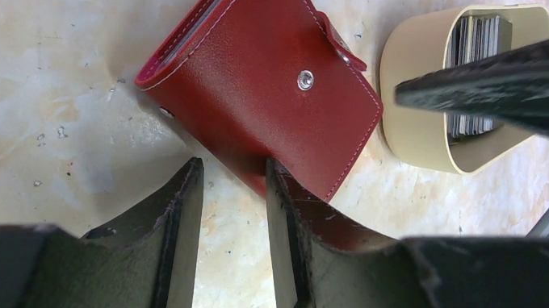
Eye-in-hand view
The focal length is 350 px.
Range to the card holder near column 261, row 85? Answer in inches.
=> 5
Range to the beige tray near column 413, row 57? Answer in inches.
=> 8
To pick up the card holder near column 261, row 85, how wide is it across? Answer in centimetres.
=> 7
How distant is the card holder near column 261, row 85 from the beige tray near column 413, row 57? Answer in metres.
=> 0.11
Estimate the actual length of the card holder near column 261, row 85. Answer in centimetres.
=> 10
